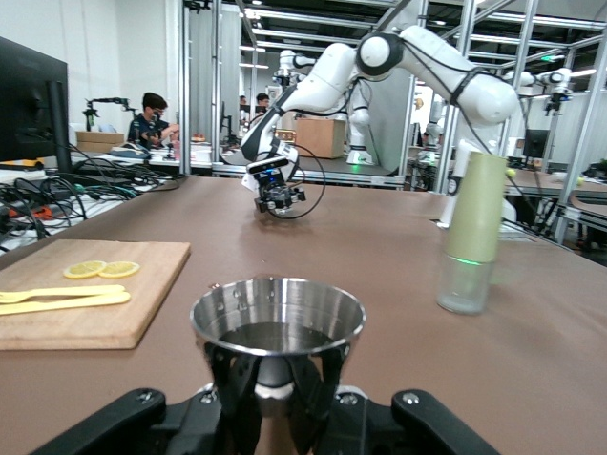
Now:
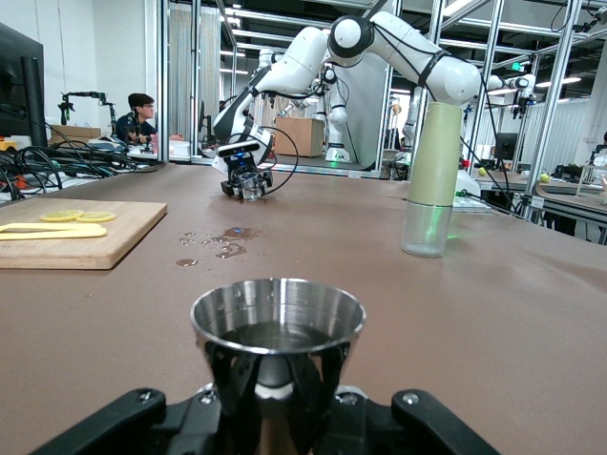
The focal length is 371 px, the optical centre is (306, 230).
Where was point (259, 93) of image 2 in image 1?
[285, 112]
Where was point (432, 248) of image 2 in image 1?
[471, 303]
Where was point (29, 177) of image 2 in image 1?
[54, 208]
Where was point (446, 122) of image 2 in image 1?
[489, 174]
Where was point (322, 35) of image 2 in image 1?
[349, 52]
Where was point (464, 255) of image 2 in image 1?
[505, 309]
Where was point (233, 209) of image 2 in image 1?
[257, 244]
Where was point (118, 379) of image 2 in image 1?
out of view
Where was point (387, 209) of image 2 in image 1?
[416, 237]
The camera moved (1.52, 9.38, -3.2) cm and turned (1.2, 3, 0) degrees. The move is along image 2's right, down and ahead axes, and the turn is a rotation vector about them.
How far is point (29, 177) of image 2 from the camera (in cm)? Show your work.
Same point in image 1: (54, 208)
Lens distortion: small
Without the rotation = (54, 208) rotated by (-1.2, -3, 0) degrees = (25, 215)
Parallax in y = 215 - 177 = 38 px
Pixels from centre = 215 - 230 = -15 px
Depth = (focal length * move down - pixels from centre * move ahead) / parallax = (371 * 9.38 - (-15) * (-3.2)) / 38 = (3479.98 - 48) / 38 = 3431.98 / 38 = 90.3 cm
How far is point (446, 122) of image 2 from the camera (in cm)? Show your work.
Same point in image 1: (489, 174)
Lens distortion: small
Without the rotation = (489, 174) rotated by (-1.2, -3, 0) degrees = (465, 183)
Parallax in y = 183 - 122 = 61 px
Pixels from centre = 183 - 230 = -47 px
Depth = (focal length * move down - pixels from centre * move ahead) / parallax = (371 * 9.38 - (-47) * (-3.2)) / 61 = (3479.98 - 150.4) / 61 = 3329.58 / 61 = 54.6 cm
